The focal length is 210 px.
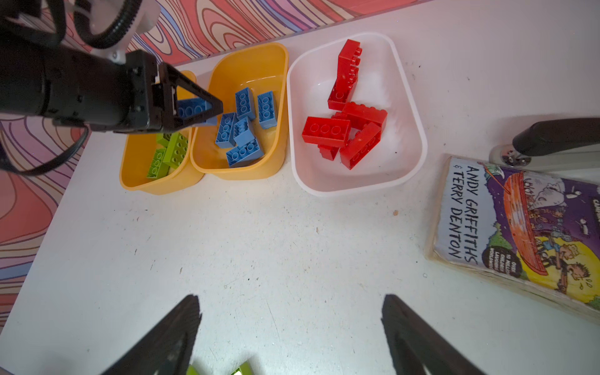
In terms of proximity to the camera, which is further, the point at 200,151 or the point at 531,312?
the point at 200,151

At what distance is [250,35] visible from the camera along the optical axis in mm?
527

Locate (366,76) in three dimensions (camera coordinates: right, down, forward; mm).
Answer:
(136, -179, 369)

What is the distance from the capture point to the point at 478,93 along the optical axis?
11.97 inches

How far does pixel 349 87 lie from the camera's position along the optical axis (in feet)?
1.109

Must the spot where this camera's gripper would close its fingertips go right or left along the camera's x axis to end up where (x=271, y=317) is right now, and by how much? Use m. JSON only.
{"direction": "left", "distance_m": 0.023}

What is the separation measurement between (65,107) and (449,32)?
52.0 cm

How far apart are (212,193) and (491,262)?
40.0 centimetres

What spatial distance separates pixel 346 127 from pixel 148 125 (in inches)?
9.05

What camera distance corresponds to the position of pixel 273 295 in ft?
0.987

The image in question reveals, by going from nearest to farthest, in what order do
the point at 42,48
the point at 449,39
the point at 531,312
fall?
the point at 42,48 < the point at 531,312 < the point at 449,39

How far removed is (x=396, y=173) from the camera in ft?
0.986

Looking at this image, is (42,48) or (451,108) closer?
(42,48)

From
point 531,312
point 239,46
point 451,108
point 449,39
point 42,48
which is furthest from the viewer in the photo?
point 239,46

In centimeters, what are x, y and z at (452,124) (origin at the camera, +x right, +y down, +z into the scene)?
(23.5, -8.2, 30.1)

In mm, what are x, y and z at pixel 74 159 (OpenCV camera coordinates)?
(-637, -72, 624)

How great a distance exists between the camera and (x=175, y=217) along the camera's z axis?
1.337 feet

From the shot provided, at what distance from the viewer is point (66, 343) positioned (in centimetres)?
39.1

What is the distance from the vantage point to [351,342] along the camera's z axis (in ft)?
0.835

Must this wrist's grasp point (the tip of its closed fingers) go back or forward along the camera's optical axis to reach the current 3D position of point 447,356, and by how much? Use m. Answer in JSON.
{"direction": "back", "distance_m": 0.034}

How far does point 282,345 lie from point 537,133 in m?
0.366

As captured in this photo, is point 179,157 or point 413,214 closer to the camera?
point 413,214

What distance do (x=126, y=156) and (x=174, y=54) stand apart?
35.3cm

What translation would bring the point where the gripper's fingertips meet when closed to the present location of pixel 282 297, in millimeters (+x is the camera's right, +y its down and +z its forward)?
(-9, 97, 203)

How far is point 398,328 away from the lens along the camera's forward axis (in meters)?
0.081

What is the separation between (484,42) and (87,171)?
89.1 cm

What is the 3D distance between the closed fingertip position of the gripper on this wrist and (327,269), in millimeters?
212
